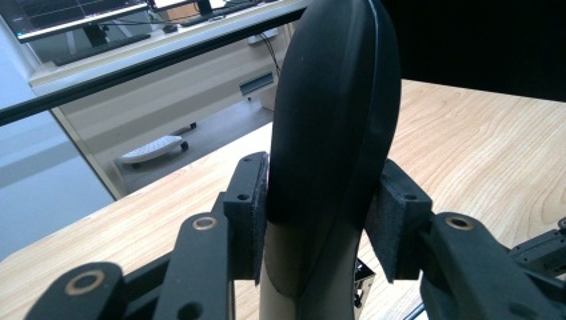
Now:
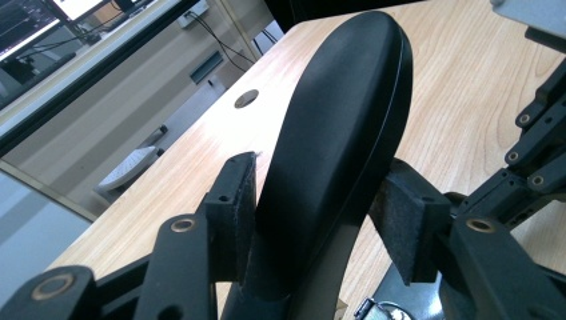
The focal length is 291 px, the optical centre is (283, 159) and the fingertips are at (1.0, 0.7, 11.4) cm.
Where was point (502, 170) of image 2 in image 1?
[553, 231]
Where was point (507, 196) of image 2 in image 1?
[557, 249]
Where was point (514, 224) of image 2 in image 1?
[557, 272]
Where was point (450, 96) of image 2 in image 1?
[503, 172]
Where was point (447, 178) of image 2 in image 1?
[495, 232]
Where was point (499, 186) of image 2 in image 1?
[551, 240]
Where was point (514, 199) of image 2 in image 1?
[562, 253]
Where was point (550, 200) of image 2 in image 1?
out of view
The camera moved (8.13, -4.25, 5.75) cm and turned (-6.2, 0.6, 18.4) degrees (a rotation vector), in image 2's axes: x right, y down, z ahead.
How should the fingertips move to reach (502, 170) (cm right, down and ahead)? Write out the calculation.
Match in image 1: (553, 231)
Lens distortion: small
Corrected for the turn = (553, 231) rotated by (6.2, -0.6, -18.4) degrees = (550, 112)
Disparity in y = 112 - 170 = -58 px
Pixels from centre = 112 - 159 = -47 px
Depth = (focal length · move down - pixels from centre · move ahead) / disparity = (291 · (-4.25) - (-47) · 5.75) / (-58) = (-1236.75 - (-270.25)) / (-58) = -966.5 / (-58) = 16.7 cm
Right of the camera = (x - centre x) · depth / focal length = (502 - 283) · 16.7 / 291 = 12.6 cm
Down from the camera = (y - centre y) · depth / focal length = (170 - 159) · 16.7 / 291 = 0.6 cm
Offset = (right, down, depth) - fingertips = (12.6, 0.6, 16.7) - (1.0, 0.7, 11.4) = (11.6, -0.1, 5.3) cm
If I closed now, would that point be between the fingertips? no
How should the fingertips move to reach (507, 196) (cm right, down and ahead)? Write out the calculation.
Match in image 1: (557, 249)
Lens distortion: small
Corrected for the turn = (557, 249) rotated by (6.2, -0.6, -18.4) degrees = (558, 128)
Disparity in y = 128 - 196 = -68 px
Pixels from centre = 128 - 159 = -31 px
Depth = (focal length · move down - pixels from centre · move ahead) / disparity = (291 · (-4.25) - (-31) · 5.75) / (-68) = (-1236.75 - (-178.25)) / (-68) = -1058.5 / (-68) = 15.6 cm
Right of the camera ≈ 12.2 cm
Down from the camera ≈ 2.0 cm
Offset = (right, down, depth) - fingertips = (12.2, 2.0, 15.6) - (1.0, 0.7, 11.4) = (11.2, 1.3, 4.2) cm
If I closed now, would that point be between the fingertips? no
